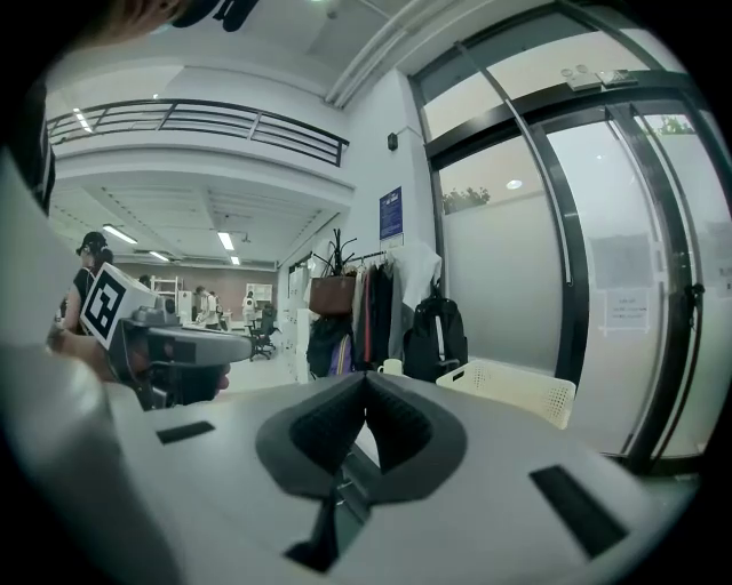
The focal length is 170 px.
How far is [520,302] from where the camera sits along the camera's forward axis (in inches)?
36.60

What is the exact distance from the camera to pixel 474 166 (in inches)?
45.97

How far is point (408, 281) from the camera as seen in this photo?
1085 mm

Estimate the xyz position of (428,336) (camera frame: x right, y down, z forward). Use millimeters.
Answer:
(325, 241, 842)

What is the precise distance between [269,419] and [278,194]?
223.0cm

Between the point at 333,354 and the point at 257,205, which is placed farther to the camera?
the point at 257,205

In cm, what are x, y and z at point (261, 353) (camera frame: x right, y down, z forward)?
(-236.6, 146.0, 345.4)

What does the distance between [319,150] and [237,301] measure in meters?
4.533

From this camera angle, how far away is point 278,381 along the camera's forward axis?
2409mm

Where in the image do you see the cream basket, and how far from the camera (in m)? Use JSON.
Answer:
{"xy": [509, 390], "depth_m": 0.429}

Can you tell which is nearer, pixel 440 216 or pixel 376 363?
pixel 376 363

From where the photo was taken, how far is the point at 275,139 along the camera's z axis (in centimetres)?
167.4

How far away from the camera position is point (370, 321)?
44.59 inches

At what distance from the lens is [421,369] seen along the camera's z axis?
0.800 meters

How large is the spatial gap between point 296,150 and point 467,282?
2.564 metres

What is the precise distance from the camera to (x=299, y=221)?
3.044m

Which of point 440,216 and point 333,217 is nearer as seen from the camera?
point 440,216

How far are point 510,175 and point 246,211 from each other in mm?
3508
